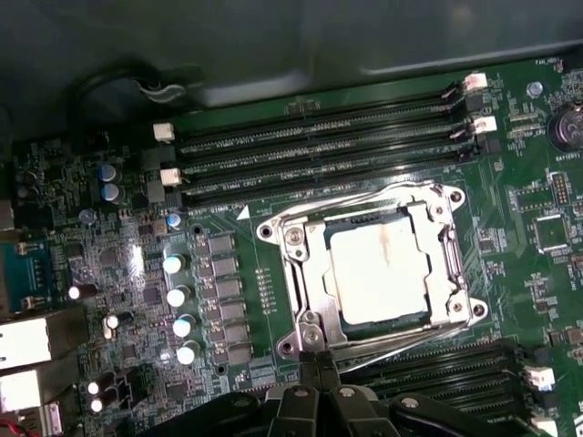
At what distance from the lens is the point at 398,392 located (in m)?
0.166

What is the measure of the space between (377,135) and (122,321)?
14.7cm

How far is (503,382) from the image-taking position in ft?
0.550

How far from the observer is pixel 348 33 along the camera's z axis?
0.137 metres

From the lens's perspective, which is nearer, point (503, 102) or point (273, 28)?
point (273, 28)

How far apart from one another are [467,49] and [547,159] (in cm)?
7.0

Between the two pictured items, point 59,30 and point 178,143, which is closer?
point 59,30

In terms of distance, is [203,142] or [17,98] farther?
[203,142]

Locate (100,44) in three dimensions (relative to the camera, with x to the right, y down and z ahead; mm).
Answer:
(-64, -60, 119)

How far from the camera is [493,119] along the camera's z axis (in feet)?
0.527

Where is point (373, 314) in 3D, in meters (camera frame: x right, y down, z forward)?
(0.037, 0.042, 0.164)

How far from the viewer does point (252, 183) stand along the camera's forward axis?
0.173 meters

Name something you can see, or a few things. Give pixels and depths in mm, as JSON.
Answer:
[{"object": "cpu cover", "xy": [311, 296], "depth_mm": 166}]

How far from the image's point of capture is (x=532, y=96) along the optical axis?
7.13 inches

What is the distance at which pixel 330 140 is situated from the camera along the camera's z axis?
0.173 metres

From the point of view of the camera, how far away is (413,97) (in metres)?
0.176

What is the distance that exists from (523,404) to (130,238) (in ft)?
0.643

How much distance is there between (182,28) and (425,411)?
0.138m
